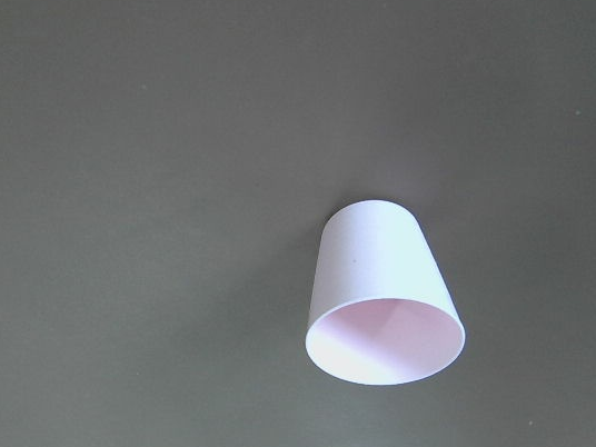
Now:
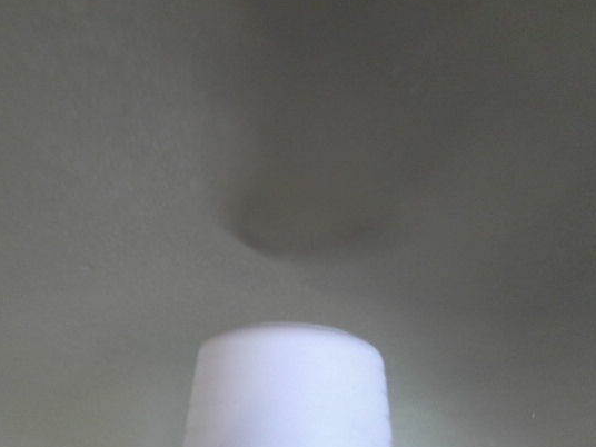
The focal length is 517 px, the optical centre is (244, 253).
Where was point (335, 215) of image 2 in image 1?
[405, 161]
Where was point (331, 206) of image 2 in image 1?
[405, 153]
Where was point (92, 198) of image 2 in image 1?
[287, 136]
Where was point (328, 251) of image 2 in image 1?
[396, 193]
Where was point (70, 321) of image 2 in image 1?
[215, 257]
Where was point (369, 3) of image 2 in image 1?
[438, 37]
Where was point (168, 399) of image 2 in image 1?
[233, 385]
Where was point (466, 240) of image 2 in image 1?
[472, 190]
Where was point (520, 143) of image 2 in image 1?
[496, 117]
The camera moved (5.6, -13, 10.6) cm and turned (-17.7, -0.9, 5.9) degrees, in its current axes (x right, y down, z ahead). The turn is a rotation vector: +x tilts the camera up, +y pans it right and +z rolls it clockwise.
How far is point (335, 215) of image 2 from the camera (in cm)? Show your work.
In image 1: (405, 161)
Lens distortion: small
Corrected for the turn = (405, 161) rotated by (17.7, 0.9, -5.9) degrees = (413, -40)
Parallax in y = -40 - 215 = -255 px
Pixels from centre = -40 - 253 = -293 px
Depth = (focal length × move down - pixels from centre × move ahead) / parallax = (517 × (-13) - (-293) × 10.6) / (-255) = (-6721 - (-3105.8)) / (-255) = -3615.2 / (-255) = 14.2 cm
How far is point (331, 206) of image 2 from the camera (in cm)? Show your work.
In image 1: (405, 153)
Lens distortion: small
Corrected for the turn = (405, 153) rotated by (17.7, 0.9, -5.9) degrees = (413, -50)
Parallax in y = -50 - 206 = -256 px
Pixels from centre = -50 - 253 = -303 px
Depth = (focal length × move down - pixels from centre × move ahead) / parallax = (517 × (-13) - (-303) × 10.6) / (-256) = (-6721 - (-3211.8)) / (-256) = -3509.2 / (-256) = 13.7 cm
